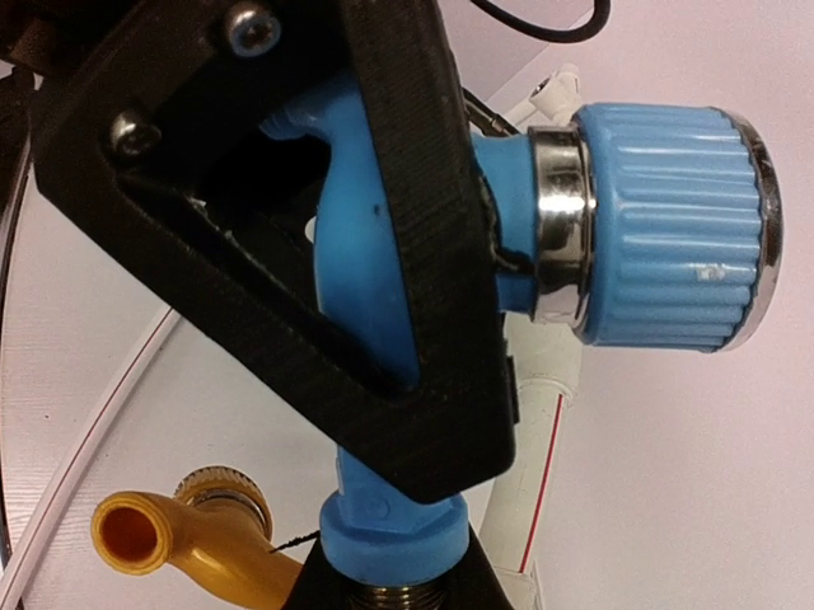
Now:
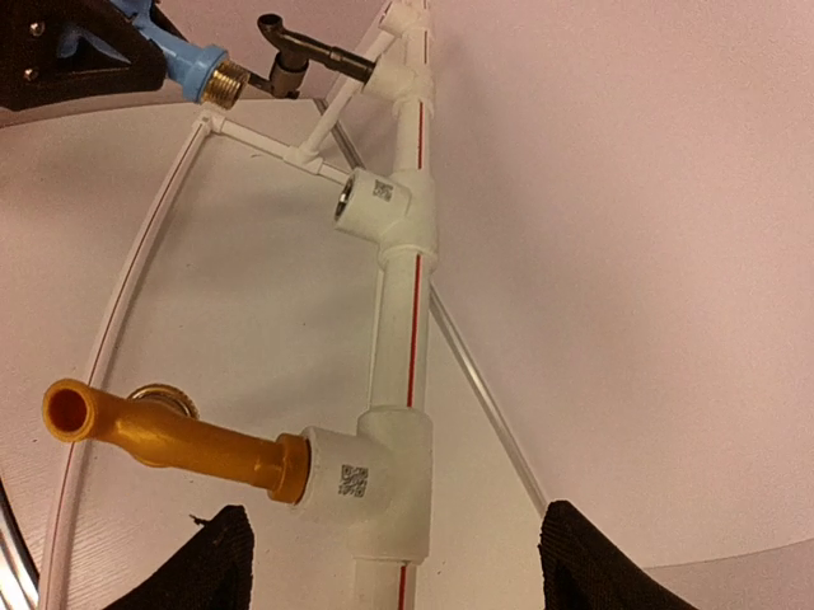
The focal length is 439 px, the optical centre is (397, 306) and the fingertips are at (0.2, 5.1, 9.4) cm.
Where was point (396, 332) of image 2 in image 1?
[523, 484]
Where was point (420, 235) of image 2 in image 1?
[566, 372]
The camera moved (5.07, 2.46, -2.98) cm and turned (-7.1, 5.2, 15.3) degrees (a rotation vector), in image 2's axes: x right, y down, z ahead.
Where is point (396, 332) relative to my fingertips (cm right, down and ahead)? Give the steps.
In image 1: (523, 484)
Lens distortion: too large to triangulate
Estimated depth ≈ 20.3 cm
Right of the camera = (x − centre x) × depth ÷ focal length = (396 − 397) × 20.3 ÷ 439 = 0.0 cm
Down from the camera = (y − centre y) × depth ÷ focal length = (332 − 306) × 20.3 ÷ 439 = 1.2 cm
From the fingertips = (right, down, depth) − fingertips = (0.0, 1.2, 20.3) − (0.2, 5.1, 9.4) = (-0.2, -3.9, 10.9) cm
Would the fingertips close on that exact spot? no
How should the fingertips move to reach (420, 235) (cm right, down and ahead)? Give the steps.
In image 1: (566, 372)
Lens distortion: too large to triangulate
Estimated depth ≈ 23.0 cm
Right of the camera = (x − centre x) × depth ÷ focal length = (420 − 397) × 23.0 ÷ 439 = 1.2 cm
Down from the camera = (y − centre y) × depth ÷ focal length = (235 − 306) × 23.0 ÷ 439 = -3.7 cm
From the fingertips = (right, down, depth) − fingertips = (1.2, -3.7, 23.0) − (0.2, 5.1, 9.4) = (1.0, -8.8, 13.6) cm
Would the fingertips close on that exact spot? no
